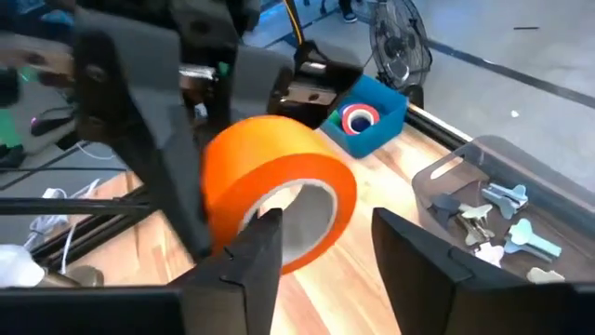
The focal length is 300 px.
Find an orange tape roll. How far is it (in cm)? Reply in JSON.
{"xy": [270, 154], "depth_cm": 9.0}
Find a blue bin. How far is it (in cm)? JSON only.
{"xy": [370, 93], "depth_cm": 59.9}
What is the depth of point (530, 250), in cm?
34.5
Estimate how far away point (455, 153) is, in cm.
39.7
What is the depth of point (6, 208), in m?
0.454
